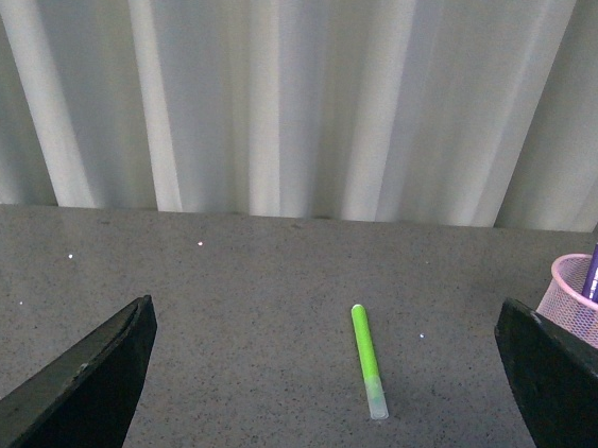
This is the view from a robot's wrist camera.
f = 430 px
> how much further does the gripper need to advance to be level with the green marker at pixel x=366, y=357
22 centimeters.
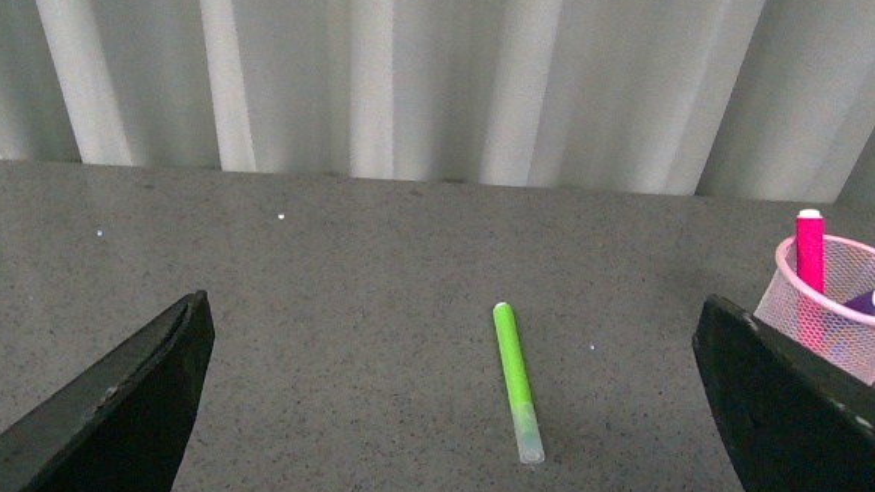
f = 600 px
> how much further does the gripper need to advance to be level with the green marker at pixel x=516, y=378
22 centimeters.
